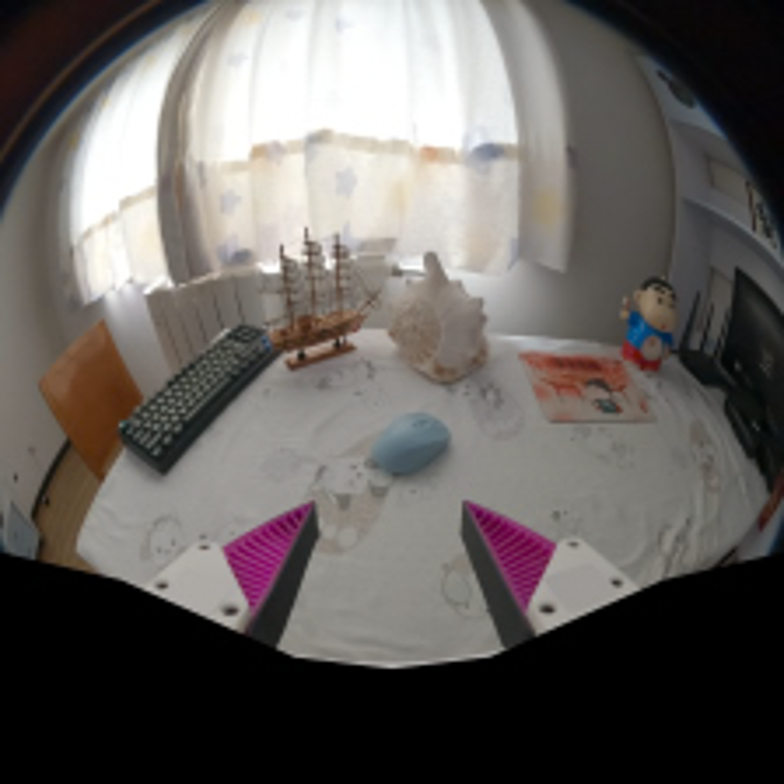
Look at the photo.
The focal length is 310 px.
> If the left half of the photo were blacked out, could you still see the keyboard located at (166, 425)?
No
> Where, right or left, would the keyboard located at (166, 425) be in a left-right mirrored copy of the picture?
Right
